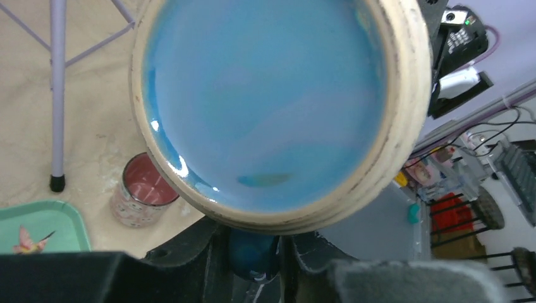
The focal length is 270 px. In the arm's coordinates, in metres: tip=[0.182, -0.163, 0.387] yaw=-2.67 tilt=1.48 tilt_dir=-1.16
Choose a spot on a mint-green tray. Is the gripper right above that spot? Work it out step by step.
Mint-green tray: pixel (45, 216)
Going straight down, the gripper lands at: (136, 291)
Offset right in the picture ≈ -0.148 m
Offset up in the picture ≈ 0.086 m
Picture right, in the arm's axes = (cos(yaw), sin(yaw)) = (cos(-2.67), sin(-2.67)) = (-0.891, -0.454)
Picture up, in the arm's axes = (-sin(yaw), cos(yaw)) = (0.454, -0.891)
Move = offset right × picture right + offset up × picture up = -0.148 × (-0.891, -0.454) + 0.086 × (0.454, -0.891) = (0.171, -0.009) m
Target = tip + move = (0.182, -0.163) + (0.171, -0.009) = (0.353, -0.172) m
Length of the move = √(0.171² + (-0.009)²) = 0.171 m
Lined up (within 0.02 m)? 0.171 ≥ 0.02, so no
